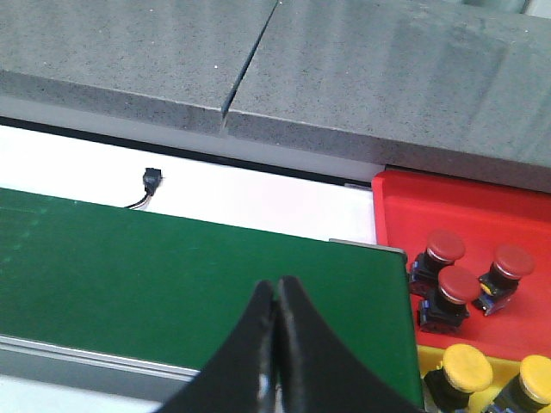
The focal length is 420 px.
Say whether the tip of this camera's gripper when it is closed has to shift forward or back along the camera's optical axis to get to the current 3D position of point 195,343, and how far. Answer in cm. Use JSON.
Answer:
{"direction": "forward", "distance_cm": 20.5}

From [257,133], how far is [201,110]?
0.247ft

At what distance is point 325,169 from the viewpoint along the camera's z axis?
0.570 meters

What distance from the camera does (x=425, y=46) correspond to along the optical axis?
71.9 centimetres

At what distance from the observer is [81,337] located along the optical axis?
12.45 inches

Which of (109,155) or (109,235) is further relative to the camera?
(109,155)

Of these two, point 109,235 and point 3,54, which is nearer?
point 109,235

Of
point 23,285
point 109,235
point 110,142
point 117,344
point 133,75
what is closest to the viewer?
point 117,344

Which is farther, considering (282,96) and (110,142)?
(110,142)

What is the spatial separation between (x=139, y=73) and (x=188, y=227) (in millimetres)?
262

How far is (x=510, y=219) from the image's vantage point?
0.549 meters

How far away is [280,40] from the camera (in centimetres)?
67.8

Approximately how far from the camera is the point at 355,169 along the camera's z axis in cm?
56.1

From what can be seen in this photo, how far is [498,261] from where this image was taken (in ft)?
1.333

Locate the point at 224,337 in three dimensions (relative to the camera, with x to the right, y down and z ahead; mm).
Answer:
(-42, 109, 328)

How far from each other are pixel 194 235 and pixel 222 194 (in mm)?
149

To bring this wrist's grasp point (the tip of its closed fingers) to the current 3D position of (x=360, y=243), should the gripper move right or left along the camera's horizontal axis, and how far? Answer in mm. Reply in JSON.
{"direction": "right", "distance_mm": 79}

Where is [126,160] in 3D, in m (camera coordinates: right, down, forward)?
(-0.205, -0.050, 0.571)

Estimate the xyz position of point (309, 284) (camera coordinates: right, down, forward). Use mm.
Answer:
(27, 77, 371)

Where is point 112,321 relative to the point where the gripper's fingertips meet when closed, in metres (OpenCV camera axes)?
(-0.129, 0.064, 0.211)

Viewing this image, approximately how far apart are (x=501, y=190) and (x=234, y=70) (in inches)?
15.16

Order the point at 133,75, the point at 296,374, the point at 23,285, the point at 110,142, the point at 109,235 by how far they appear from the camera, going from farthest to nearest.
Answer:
the point at 110,142, the point at 133,75, the point at 109,235, the point at 23,285, the point at 296,374

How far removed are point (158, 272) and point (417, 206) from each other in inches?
13.72

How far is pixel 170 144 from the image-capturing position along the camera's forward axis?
22.99 inches

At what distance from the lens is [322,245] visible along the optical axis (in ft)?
1.325

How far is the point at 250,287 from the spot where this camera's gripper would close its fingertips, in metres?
0.251

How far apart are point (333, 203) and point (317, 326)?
0.468 metres
